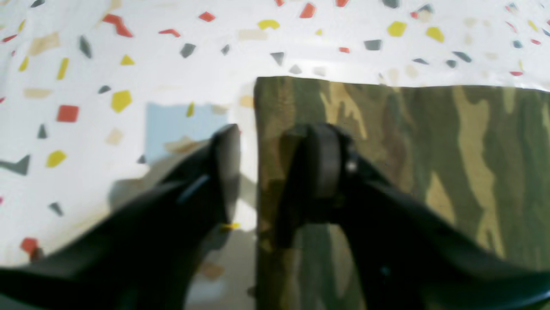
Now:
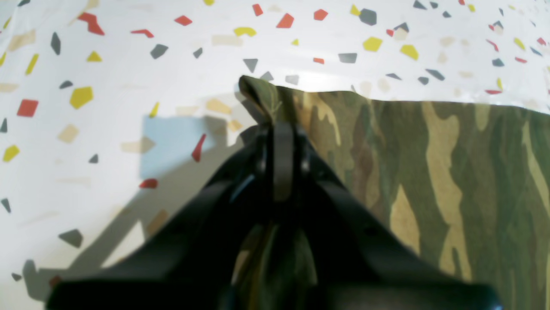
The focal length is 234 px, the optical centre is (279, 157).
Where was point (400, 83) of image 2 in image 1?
[427, 68]
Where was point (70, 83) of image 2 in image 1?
[108, 88]
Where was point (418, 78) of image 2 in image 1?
[446, 61]
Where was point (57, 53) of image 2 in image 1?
[89, 57]
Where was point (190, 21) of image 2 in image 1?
[213, 17]
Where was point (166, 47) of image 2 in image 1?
[194, 46]
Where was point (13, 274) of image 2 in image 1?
hidden
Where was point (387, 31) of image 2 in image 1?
[411, 13]
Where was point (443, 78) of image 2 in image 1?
[470, 60]
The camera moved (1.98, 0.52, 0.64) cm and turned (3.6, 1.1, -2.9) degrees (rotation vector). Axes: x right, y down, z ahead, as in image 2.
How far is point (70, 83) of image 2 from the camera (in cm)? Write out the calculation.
Match in image 1: (108, 88)
Lens distortion: small
Without the rotation = (108, 88) rotated by (-3.6, -1.1, 2.9) degrees = (107, 94)
Parallax in x = 107 − 70 = 37 px
Pixels from centre = 107 − 279 = -172 px
Depth = (focal length × move right − pixels from centre × move ahead) ÷ parallax = (234 × 1.98 − (-172) × 0.64) ÷ 37 = (463.32 − (-110.08)) ÷ 37 = 573.4 ÷ 37 = 15.5 cm
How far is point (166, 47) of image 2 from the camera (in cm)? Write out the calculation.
Match in image 1: (194, 46)
Lens distortion: small
Without the rotation = (194, 46) rotated by (-3.6, -1.1, 2.9) degrees = (197, 59)
Parallax in x = 197 − 166 = 31 px
Pixels from centre = 197 − 279 = -82 px
Depth = (focal length × move right − pixels from centre × move ahead) ÷ parallax = (234 × 1.98 − (-82) × 0.64) ÷ 31 = (463.32 − (-52.48)) ÷ 31 = 515.8 ÷ 31 = 16.6 cm
